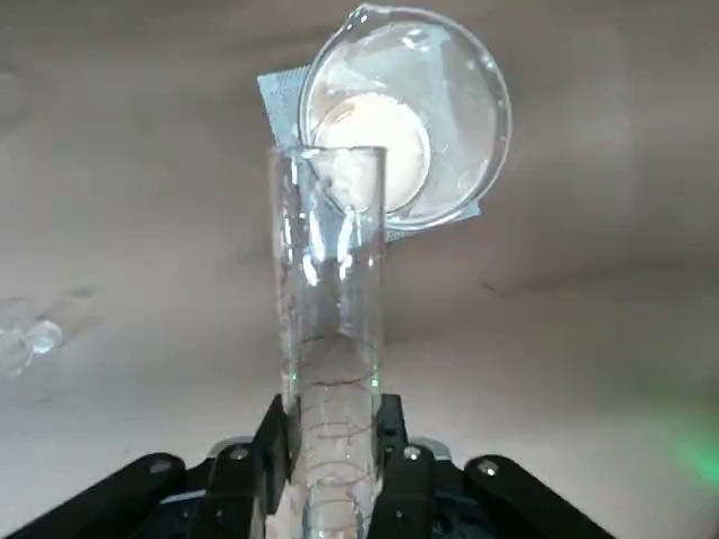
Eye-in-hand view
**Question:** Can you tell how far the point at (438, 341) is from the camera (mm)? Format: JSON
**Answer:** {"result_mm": 458}

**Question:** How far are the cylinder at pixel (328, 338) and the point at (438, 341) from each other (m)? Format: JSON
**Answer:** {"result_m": 0.345}

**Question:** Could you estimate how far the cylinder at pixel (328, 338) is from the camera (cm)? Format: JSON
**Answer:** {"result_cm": 13.0}

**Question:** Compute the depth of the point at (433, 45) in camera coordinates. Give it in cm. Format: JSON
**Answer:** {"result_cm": 29.5}

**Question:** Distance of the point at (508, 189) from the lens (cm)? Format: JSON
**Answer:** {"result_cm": 45.1}

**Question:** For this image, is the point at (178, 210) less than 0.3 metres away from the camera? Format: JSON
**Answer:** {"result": false}

